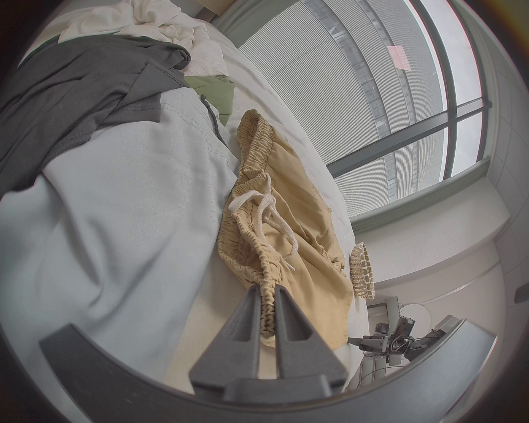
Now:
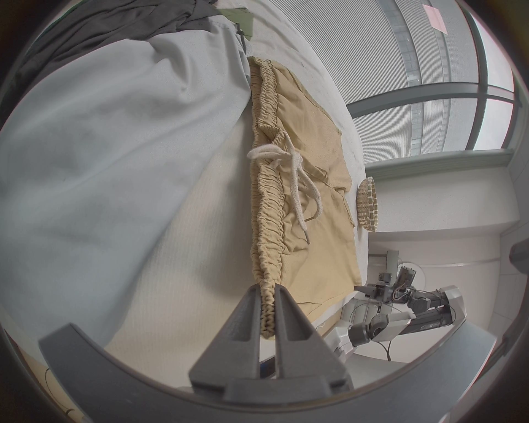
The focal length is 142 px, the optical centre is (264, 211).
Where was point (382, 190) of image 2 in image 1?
[370, 240]
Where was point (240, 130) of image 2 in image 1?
[208, 287]
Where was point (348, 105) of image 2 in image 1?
[328, 165]
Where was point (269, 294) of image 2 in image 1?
on the gripper
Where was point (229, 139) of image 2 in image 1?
[192, 311]
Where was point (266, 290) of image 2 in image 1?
on the gripper
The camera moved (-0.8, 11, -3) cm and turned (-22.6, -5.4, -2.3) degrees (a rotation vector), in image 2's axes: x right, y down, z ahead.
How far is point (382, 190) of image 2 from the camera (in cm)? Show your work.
In image 1: (370, 240)
Lens distortion: too large to triangulate
Depth ≈ 161.5 cm
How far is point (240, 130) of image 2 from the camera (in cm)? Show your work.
In image 1: (208, 287)
Lens distortion: too large to triangulate
Depth ≈ 15.2 cm
